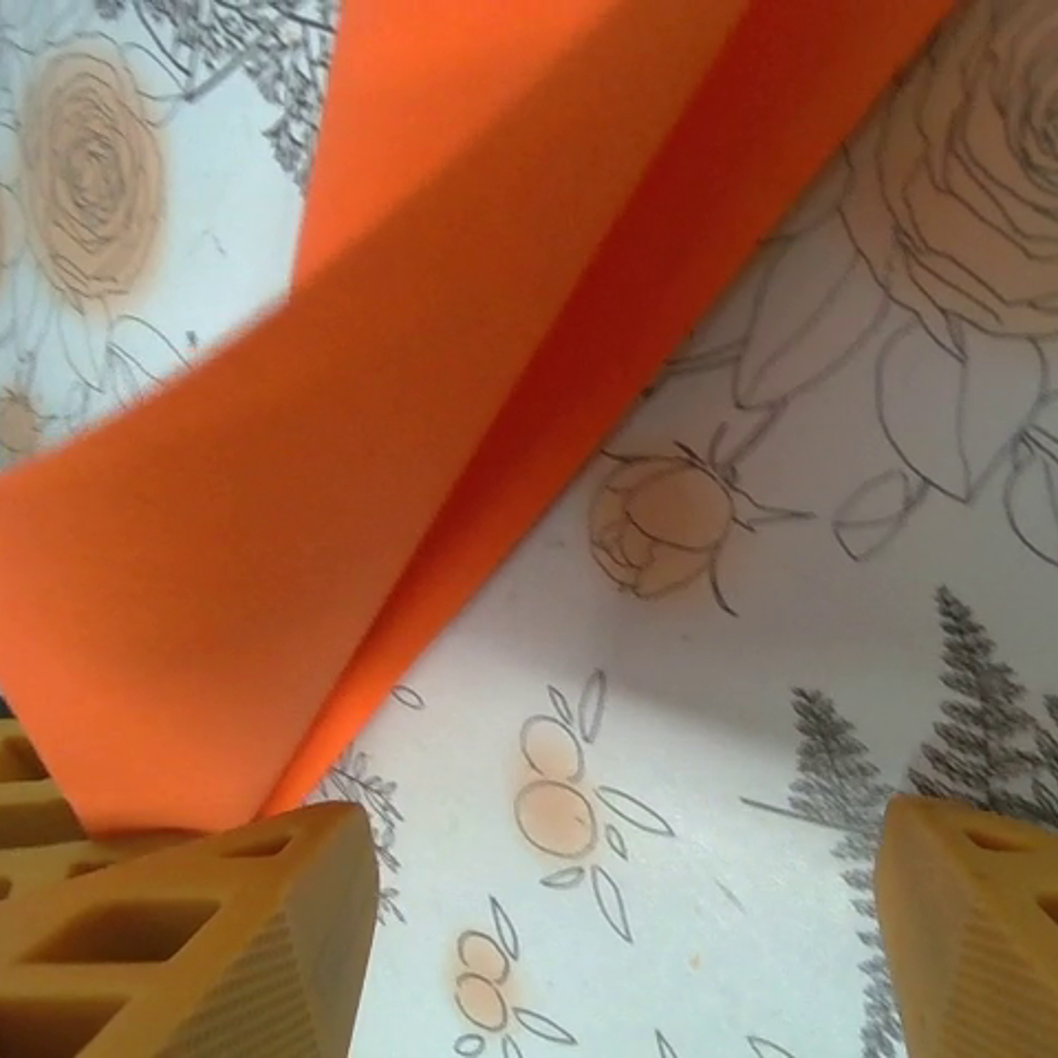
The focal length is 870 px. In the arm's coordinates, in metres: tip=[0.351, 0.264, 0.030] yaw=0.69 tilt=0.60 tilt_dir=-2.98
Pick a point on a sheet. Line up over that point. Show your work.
Sheet: at (955, 519)
Spot straight below the gripper: (688, 789)
Offset right in the image ~ 0.029 m
Offset up in the image ~ 0.035 m
Image right, in the arm's axes = (cos(yaw), sin(yaw)) = (cos(0.69), sin(0.69)) = (0.771, 0.637)
Image up, in the arm's axes = (-sin(yaw), cos(yaw)) = (-0.637, 0.771)
Move = offset right * image right + offset up * image up = 0.029 * (0.771, 0.637) + 0.035 * (-0.637, 0.771) = (0.000, 0.045) m
Target = tip + move = (0.351, 0.264) + (0.000, 0.045) = (0.351, 0.309) m
Distance to move = sqrt(0.000**2 + 0.045**2) = 0.045 m
Already lined up (within 0.02 m)? 0.045 >= 0.02, so no
